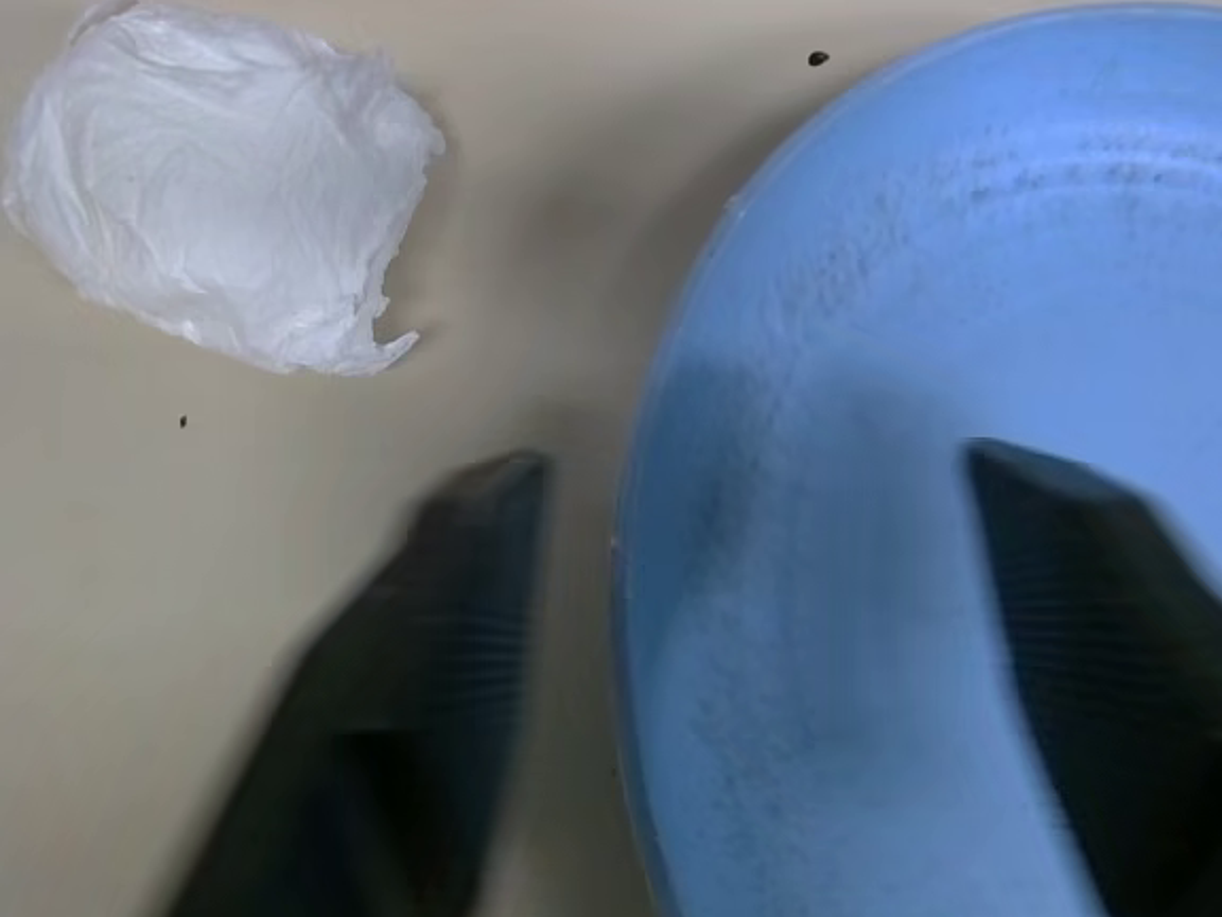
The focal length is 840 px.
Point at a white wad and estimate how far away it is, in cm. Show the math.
Position in the image: (211, 177)
Edge pixels: (183, 338), (278, 28)
Span in pixels = √((278 - 183)² + (338 - 28)²) = 324 px
True span ≈ 5.0 cm
Distance from the camera = focal length · true span / span in pixels = 840 · 5.0 / 324 = 13.0 cm
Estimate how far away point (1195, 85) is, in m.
0.151
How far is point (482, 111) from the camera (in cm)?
15.7
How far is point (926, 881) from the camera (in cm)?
10.8
